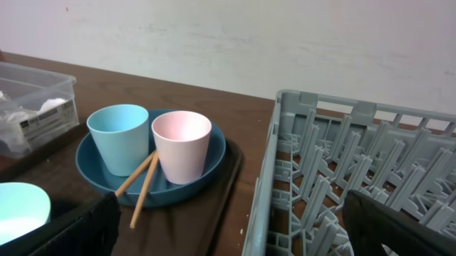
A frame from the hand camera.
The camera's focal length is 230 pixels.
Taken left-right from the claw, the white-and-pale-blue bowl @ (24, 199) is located 8.4 in left.
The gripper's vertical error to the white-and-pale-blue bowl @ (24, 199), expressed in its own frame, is 3.9 in down.
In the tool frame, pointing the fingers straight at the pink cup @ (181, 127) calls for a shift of 2.5 in left and 2.6 in down.
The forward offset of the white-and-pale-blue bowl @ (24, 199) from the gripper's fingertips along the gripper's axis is 4.5 in.
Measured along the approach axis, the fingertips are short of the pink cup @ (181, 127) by 8.8 in.
